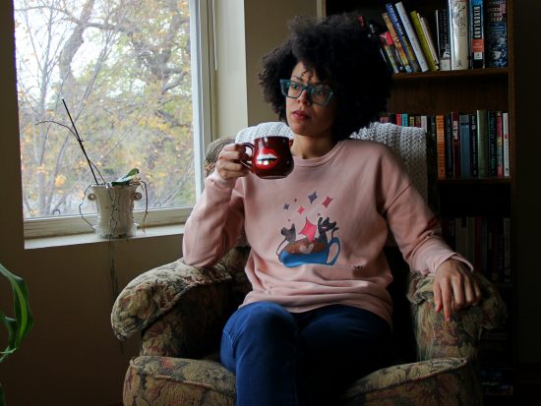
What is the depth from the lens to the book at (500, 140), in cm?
219.5
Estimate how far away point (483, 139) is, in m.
2.211
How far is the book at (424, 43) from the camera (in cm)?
220.3
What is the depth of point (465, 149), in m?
2.234
